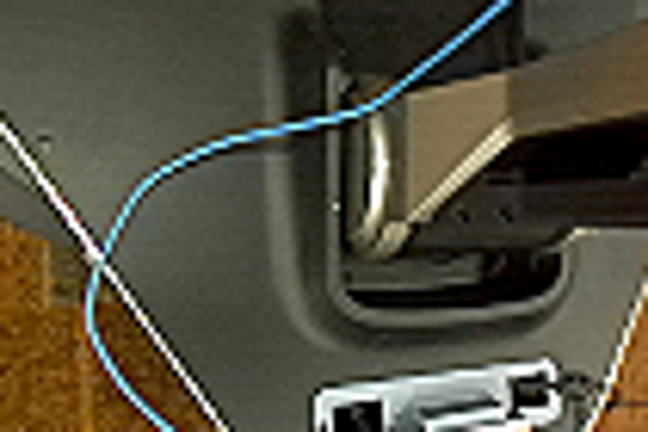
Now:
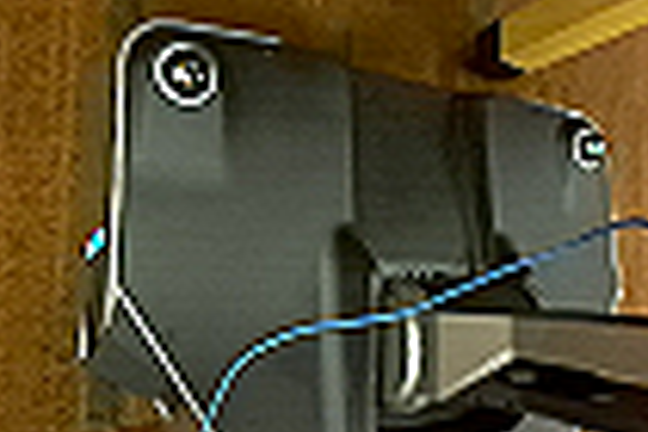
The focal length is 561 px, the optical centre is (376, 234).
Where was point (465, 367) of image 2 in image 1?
[445, 165]
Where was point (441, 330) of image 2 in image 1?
[410, 114]
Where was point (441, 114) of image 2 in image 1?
out of view
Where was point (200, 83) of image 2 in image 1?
out of view
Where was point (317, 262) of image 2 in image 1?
[260, 57]
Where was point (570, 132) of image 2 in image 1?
out of view
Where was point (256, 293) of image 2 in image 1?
[169, 94]
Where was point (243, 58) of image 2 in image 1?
out of view
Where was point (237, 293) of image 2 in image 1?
[141, 92]
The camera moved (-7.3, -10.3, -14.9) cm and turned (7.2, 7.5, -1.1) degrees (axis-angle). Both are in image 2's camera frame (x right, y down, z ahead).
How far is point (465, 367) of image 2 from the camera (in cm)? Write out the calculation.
In image 1: (445, 165)
Lens distortion: small
Corrected for the turn = (445, 165) rotated by (-7.2, -7.5, 1.1) degrees = (372, 237)
Parallax in y = 237 - 367 = -130 px
Pixels from centre = 237 - 234 = 3 px
Depth = (focal length * move down - pixels from centre * move ahead) / parallax = (561 * (-10.3) - 3 * (-14.9)) / (-130) = (-5778.3 - (-44.7)) / (-130) = -5733.6 / (-130) = 44.1 cm
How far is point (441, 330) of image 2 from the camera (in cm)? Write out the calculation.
In image 1: (410, 114)
Lens distortion: small
Corrected for the turn = (410, 114) rotated by (-7.2, -7.5, 1.1) degrees = (338, 186)
Parallax in y = 186 - 330 = -144 px
Pixels from centre = 186 - 234 = -48 px
Depth = (focal length * move down - pixels from centre * move ahead) / parallax = (561 * (-10.3) - (-48) * (-14.9)) / (-144) = (-5778.3 - 715.2) / (-144) = -6493.5 / (-144) = 45.1 cm
